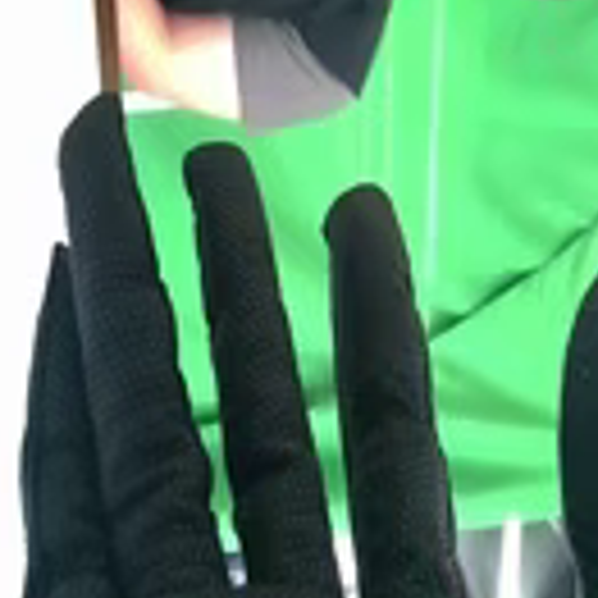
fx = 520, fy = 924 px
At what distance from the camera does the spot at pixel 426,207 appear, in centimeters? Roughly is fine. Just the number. 142
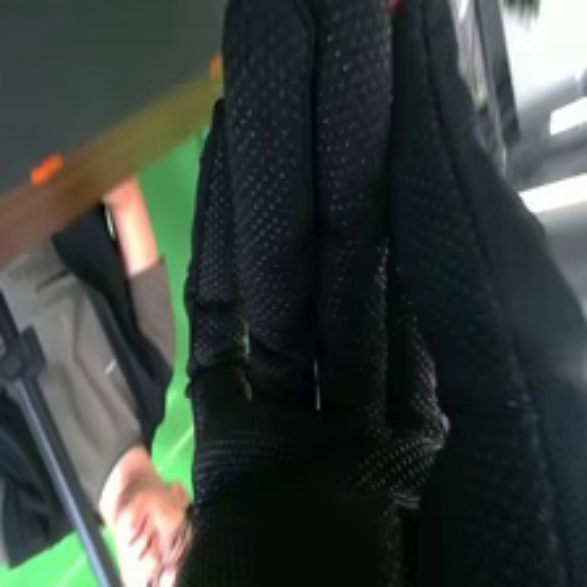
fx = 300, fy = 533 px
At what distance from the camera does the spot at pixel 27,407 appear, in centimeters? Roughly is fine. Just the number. 36
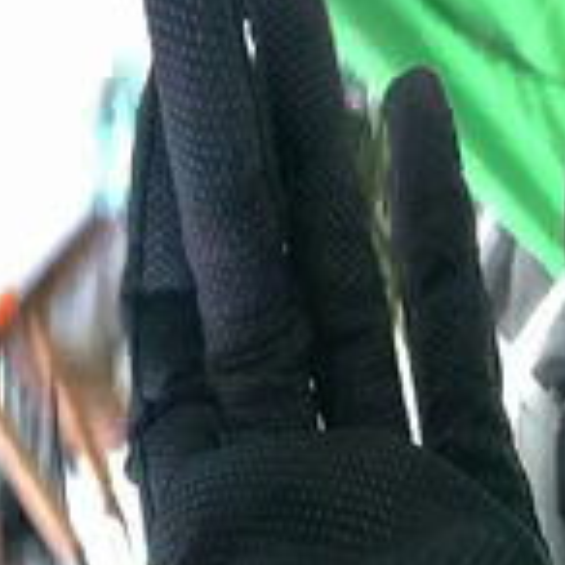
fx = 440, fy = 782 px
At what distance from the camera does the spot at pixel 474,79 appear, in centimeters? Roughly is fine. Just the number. 128
